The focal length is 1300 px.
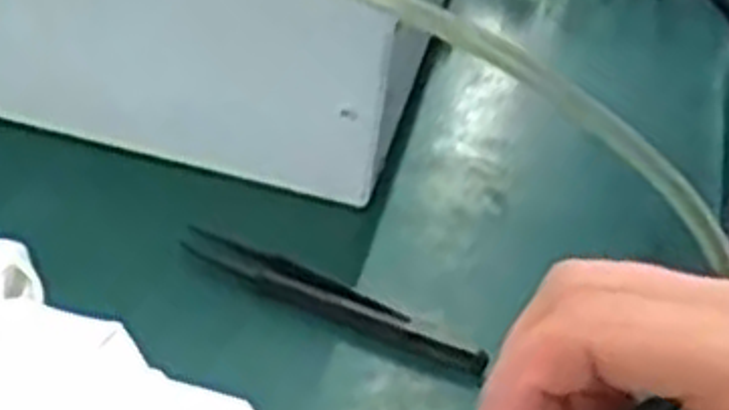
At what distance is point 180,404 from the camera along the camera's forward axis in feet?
1.322

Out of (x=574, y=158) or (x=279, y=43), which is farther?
(x=574, y=158)

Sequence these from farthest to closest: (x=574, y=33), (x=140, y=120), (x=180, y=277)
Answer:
(x=574, y=33) → (x=140, y=120) → (x=180, y=277)

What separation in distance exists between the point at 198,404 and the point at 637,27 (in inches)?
11.56

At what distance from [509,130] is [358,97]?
8.7 centimetres

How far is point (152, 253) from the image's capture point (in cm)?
45.0

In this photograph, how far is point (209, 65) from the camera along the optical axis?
46.3 centimetres

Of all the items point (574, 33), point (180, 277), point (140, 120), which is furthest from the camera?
point (574, 33)

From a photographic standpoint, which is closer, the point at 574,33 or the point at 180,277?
the point at 180,277

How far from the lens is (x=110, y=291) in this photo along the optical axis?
433mm

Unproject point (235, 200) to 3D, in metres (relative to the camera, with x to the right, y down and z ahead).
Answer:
(-0.048, -0.002, 0.481)

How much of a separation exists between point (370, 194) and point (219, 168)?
0.058m

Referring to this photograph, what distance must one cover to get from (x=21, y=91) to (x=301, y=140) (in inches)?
4.44

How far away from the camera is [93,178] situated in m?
0.477

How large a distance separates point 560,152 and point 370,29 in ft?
0.377

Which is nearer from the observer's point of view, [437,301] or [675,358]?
[675,358]

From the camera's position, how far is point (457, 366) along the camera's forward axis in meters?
0.425

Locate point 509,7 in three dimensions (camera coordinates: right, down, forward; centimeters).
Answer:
(7.0, -9.6, 63.7)

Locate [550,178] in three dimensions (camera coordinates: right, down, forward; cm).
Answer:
(7.1, -1.0, 51.0)

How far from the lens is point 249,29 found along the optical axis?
17.58 inches

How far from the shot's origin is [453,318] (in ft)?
1.481

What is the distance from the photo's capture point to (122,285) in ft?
1.429

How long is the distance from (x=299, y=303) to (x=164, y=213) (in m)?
0.068
